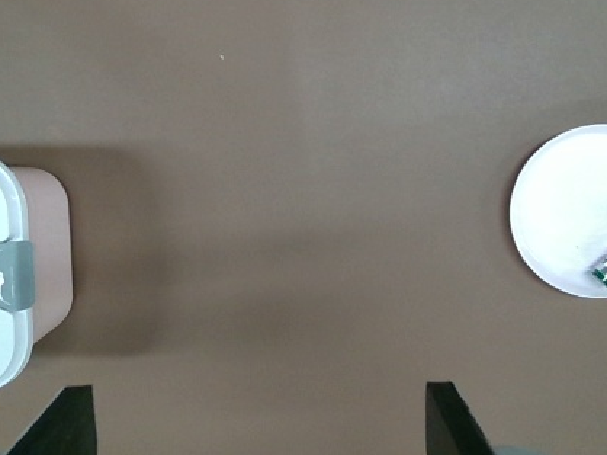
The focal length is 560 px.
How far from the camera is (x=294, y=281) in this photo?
658mm

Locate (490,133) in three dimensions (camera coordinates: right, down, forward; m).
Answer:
(0.204, -0.104, 0.611)

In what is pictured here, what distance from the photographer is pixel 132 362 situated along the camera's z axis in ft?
2.275

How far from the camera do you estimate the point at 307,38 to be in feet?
2.023

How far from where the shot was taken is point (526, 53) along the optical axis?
1.951ft

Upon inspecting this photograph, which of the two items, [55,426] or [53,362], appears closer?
[55,426]

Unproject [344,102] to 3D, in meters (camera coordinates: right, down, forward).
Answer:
(0.046, -0.140, 0.623)

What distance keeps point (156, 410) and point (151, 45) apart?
0.438 meters

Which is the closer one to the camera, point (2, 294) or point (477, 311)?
point (2, 294)

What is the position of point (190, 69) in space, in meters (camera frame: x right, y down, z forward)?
(-0.130, -0.183, 0.635)

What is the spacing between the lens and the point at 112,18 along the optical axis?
636 mm

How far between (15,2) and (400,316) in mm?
585

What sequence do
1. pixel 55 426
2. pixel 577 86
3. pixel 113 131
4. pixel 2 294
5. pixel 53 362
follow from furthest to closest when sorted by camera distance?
pixel 53 362 > pixel 113 131 > pixel 577 86 > pixel 2 294 > pixel 55 426

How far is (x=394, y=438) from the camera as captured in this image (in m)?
0.671

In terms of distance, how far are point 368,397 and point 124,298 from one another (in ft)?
1.026

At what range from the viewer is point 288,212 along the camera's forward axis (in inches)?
25.48

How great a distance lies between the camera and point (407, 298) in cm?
64.7

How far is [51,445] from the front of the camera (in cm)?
12.5

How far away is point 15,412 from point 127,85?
43.7 centimetres

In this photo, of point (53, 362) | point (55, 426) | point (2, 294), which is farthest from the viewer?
point (53, 362)

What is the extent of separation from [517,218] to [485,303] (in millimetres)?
102

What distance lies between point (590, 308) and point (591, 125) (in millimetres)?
201
